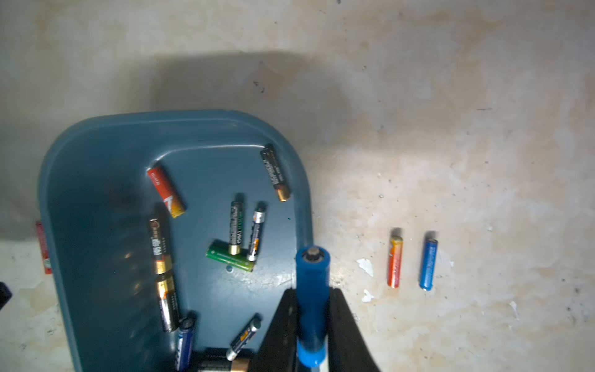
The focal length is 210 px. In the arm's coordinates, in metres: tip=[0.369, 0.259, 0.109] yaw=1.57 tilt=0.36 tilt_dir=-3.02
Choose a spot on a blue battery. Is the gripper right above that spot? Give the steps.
Blue battery: at (312, 267)
Where the gripper would land: (304, 302)
Offset right in the image ≈ 0.004 m
Offset up in the image ≈ 0.023 m
Image right, in the arm's axes = (cos(yaw), sin(yaw)) = (cos(1.57), sin(1.57)) = (0.001, 1.000)
Image up, in the arm's axes = (-sin(yaw), cos(yaw)) = (-1.000, 0.001)
Move = offset right × image right + offset up × image up = 0.004 × (0.001, 1.000) + 0.023 × (-1.000, 0.001) = (-0.023, 0.004) m
New position = tip + move = (0.369, 0.259) + (-0.023, 0.004) = (0.346, 0.263) m
Distance to move = √((-0.023)² + 0.004²) = 0.023 m
Lined up (within 0.02 m)? 0.023 ≥ 0.02, so no
